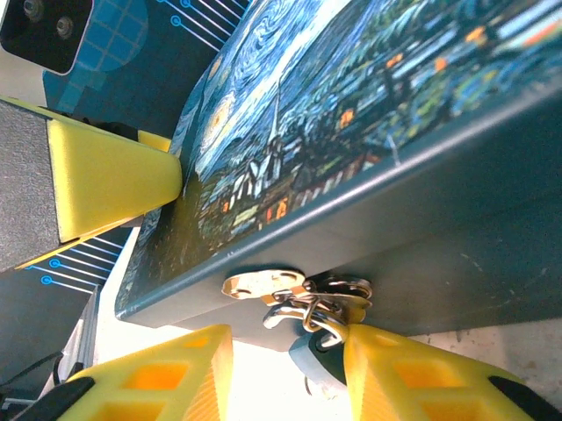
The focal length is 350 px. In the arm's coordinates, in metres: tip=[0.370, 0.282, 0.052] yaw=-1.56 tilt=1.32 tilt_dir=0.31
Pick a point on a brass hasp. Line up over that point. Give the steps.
Brass hasp: at (263, 282)
Spot straight below the gripper: (287, 341)
Gap right in the image ≈ 0.022 m (measured in the arm's xy plane; from this camera angle, the point appears left of the landing spot)
Gap up in the image ≈ 0.000 m
Image right, in the arm's axes = (cos(yaw), sin(yaw)) = (cos(-1.56), sin(-1.56)) = (0.011, -1.000)
Image up, in the arm's axes = (-sin(yaw), cos(yaw)) = (1.000, 0.011)
Move = gap right · image right + gap up · image up = 0.022 · (0.011, -1.000) + 0.000 · (1.000, 0.011) = (0.000, -0.022) m
Goal = tip + move = (0.370, 0.282) + (0.000, -0.022) = (0.370, 0.260) m
Distance to move = √(0.000² + (-0.022)²) = 0.022 m
Already lined up (within 0.02 m)? 0.022 ≥ 0.02, so no
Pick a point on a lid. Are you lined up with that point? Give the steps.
Lid: at (351, 167)
Spot straight below the gripper: (287, 341)
Gap right in the image ≈ 0.053 m
Gap up in the image ≈ -0.001 m
Image right, in the arm's axes = (cos(yaw), sin(yaw)) = (cos(-1.56), sin(-1.56)) = (0.011, -1.000)
Image up, in the arm's axes = (-sin(yaw), cos(yaw)) = (1.000, 0.011)
Move = gap right · image right + gap up · image up = 0.053 · (0.011, -1.000) + (-0.001) · (1.000, 0.011) = (0.000, -0.053) m
Goal = tip + move = (0.370, 0.282) + (0.000, -0.053) = (0.370, 0.229) m
Distance to move = √(0.000² + (-0.053)²) = 0.053 m
Lined up (within 0.02 m)? 0.053 ≥ 0.02, so no
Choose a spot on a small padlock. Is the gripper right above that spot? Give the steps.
Small padlock: at (318, 351)
Spot straight below the gripper: (287, 341)
Gap right in the image ≈ -0.005 m (measured in the arm's xy plane; from this camera angle, the point appears right of the landing spot)
Gap up in the image ≈ 0.003 m
Image right, in the arm's axes = (cos(yaw), sin(yaw)) = (cos(-1.56), sin(-1.56)) = (0.011, -1.000)
Image up, in the arm's axes = (-sin(yaw), cos(yaw)) = (1.000, 0.011)
Move = gap right · image right + gap up · image up = -0.005 · (0.011, -1.000) + 0.003 · (1.000, 0.011) = (0.003, 0.005) m
Goal = tip + move = (0.370, 0.282) + (0.003, 0.005) = (0.373, 0.287) m
Distance to move = √(0.003² + 0.005²) = 0.006 m
Lined up (within 0.02 m)? 0.006 < 0.02, so yes
